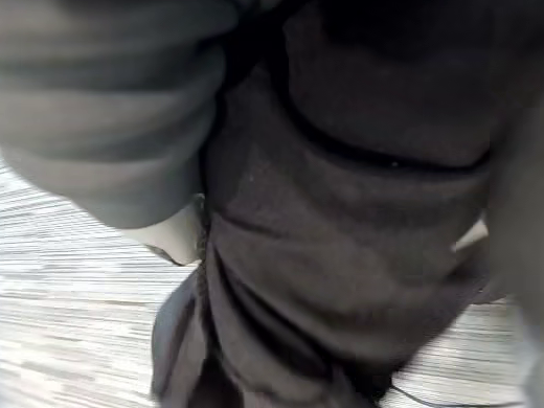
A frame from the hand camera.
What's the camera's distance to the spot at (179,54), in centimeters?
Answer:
6.0 cm or so.
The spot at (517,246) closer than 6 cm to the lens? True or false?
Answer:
False.
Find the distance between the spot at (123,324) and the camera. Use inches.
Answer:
The camera is 38.8 in from the spot at (123,324).
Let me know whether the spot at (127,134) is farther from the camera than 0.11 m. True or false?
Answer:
False.
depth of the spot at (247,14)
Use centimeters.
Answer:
6.7 cm from the camera.
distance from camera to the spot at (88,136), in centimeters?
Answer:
6.3 cm, roughly.
